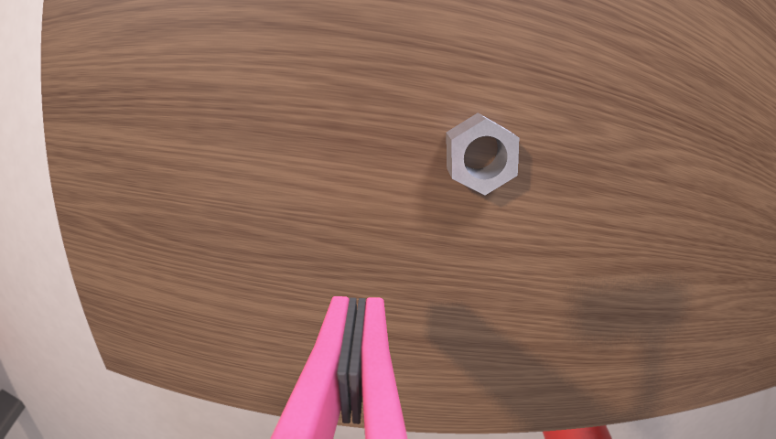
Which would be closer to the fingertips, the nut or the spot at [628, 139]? Closer one's the nut.
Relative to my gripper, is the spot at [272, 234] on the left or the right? For the spot at [272, 234], it's left.
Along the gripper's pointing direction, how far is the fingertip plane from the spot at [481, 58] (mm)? I'd say 46 mm.
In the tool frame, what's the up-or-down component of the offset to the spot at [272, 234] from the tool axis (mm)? Jog 11 mm up.
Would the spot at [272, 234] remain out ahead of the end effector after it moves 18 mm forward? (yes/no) yes
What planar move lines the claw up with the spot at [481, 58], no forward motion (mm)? Shift 45 mm to the right and 87 mm up.
